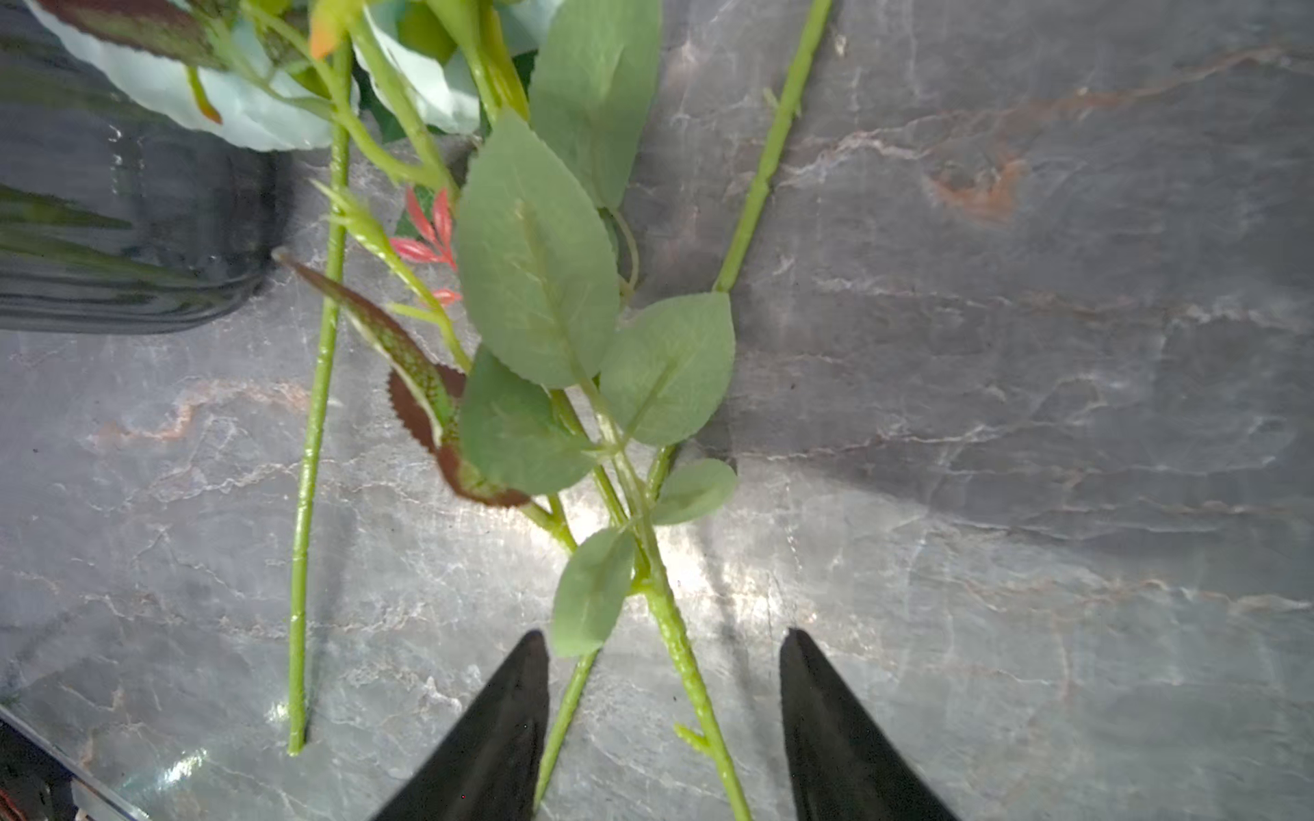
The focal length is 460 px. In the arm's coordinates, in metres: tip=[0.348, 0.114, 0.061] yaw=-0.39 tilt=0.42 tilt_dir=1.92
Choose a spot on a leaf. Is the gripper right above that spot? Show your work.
Leaf: at (599, 55)
Going straight down, the gripper lands at: (707, 549)
Error right in the picture ≈ -0.028 m
Error up in the picture ≈ 0.126 m
Picture right, in the arm's axes = (cos(yaw), sin(yaw)) = (cos(-0.39), sin(-0.39)) = (0.925, -0.380)
Picture up, in the arm's axes = (-sin(yaw), cos(yaw)) = (0.380, 0.925)
Move = error right × picture right + error up × picture up = -0.028 × (0.925, -0.380) + 0.126 × (0.380, 0.925) = (0.022, 0.127) m
Target = tip + move = (0.348, 0.114) + (0.022, 0.127) = (0.370, 0.241) m
Distance to move = √(0.022² + 0.127²) = 0.129 m
Lined up (within 0.02 m)? 0.129 ≥ 0.02, so no
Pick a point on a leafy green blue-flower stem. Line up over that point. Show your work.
Leafy green blue-flower stem: at (339, 161)
Going straight down, the gripper lands at: (707, 549)
Error right in the picture ≈ -0.123 m
Error up in the picture ≈ 0.113 m
Picture right, in the arm's axes = (cos(yaw), sin(yaw)) = (cos(-0.39), sin(-0.39)) = (0.925, -0.380)
Picture up, in the arm's axes = (-sin(yaw), cos(yaw)) = (0.380, 0.925)
Move = error right × picture right + error up × picture up = -0.123 × (0.925, -0.380) + 0.113 × (0.380, 0.925) = (-0.071, 0.151) m
Target = tip + move = (0.348, 0.114) + (-0.071, 0.151) = (0.277, 0.265) m
Distance to move = √((-0.071)² + 0.151²) = 0.167 m
Already lined up (within 0.02 m)? 0.167 ≥ 0.02, so no
